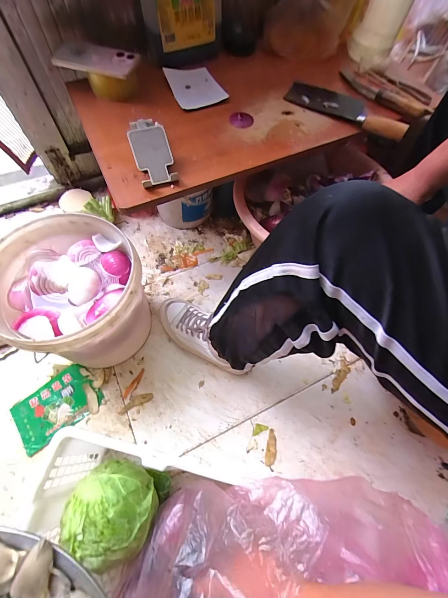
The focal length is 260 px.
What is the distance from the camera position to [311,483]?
14.53 inches

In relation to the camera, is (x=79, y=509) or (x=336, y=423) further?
(x=336, y=423)

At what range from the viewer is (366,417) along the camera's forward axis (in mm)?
574

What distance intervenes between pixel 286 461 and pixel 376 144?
3.082ft

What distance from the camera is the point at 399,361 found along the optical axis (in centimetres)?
23.3

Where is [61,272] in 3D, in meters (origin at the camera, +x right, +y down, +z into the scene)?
(-0.296, -0.049, 0.480)

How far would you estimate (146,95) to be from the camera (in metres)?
0.573

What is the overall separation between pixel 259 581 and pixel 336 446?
315mm

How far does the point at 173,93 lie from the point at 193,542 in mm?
818

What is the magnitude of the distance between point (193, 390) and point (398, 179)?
54.5 centimetres

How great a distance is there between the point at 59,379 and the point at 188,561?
427 mm

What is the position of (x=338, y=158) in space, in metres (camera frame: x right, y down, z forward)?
(0.302, -0.370, 0.700)

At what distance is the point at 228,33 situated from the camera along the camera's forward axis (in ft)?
2.126

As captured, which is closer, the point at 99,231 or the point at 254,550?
the point at 254,550

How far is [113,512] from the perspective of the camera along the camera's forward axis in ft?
1.216

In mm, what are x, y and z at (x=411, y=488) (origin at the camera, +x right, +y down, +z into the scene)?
(368, 370, 519)

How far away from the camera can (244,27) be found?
0.653 metres

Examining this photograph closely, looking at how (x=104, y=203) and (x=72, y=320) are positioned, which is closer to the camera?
(x=72, y=320)

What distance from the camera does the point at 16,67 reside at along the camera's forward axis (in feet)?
1.835

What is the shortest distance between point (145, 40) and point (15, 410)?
90.0cm

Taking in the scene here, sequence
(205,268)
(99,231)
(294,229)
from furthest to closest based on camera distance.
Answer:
(205,268), (99,231), (294,229)

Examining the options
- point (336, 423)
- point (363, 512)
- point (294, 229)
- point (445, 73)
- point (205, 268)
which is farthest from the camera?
point (445, 73)

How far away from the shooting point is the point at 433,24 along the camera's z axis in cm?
82.3
